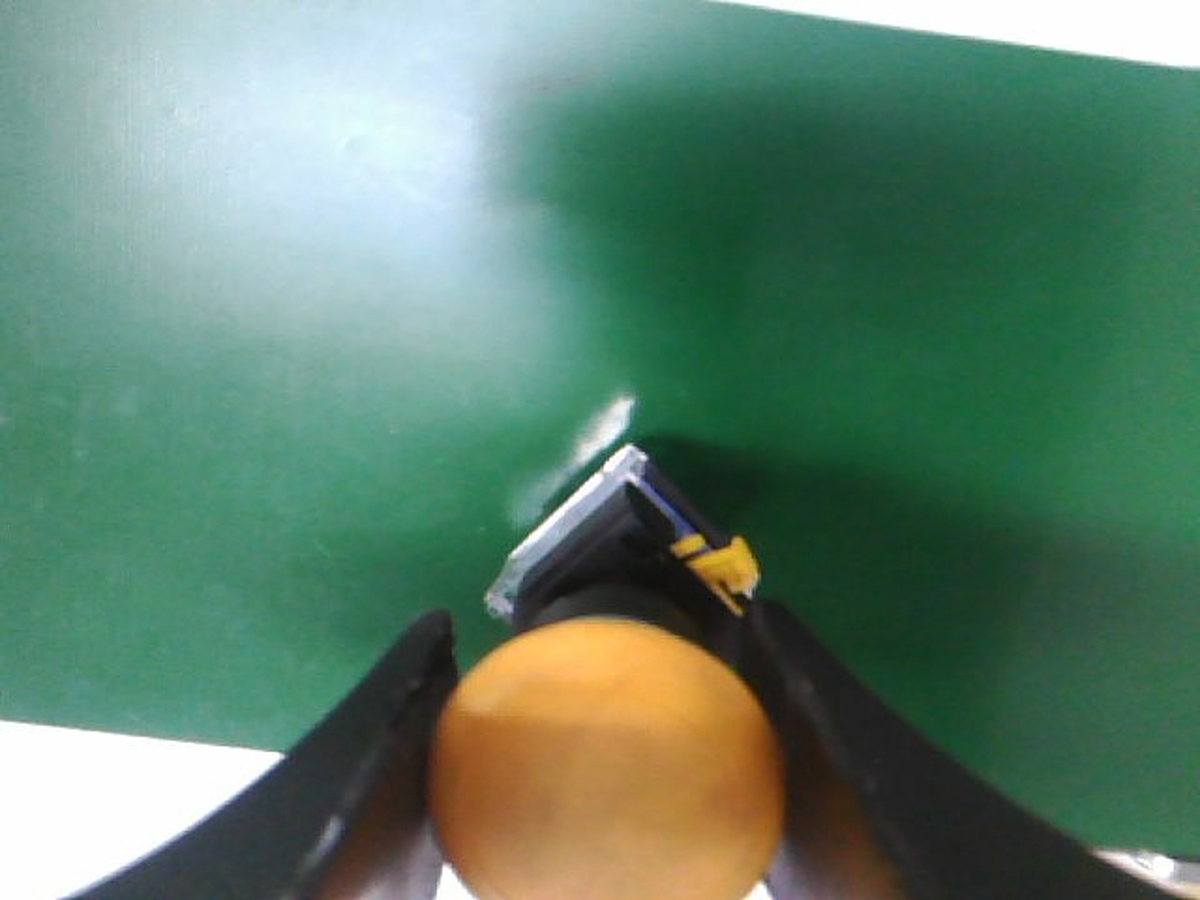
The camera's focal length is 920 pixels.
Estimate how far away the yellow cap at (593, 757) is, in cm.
9.1
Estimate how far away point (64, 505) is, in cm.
17.3
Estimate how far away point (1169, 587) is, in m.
0.175
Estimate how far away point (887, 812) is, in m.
0.070
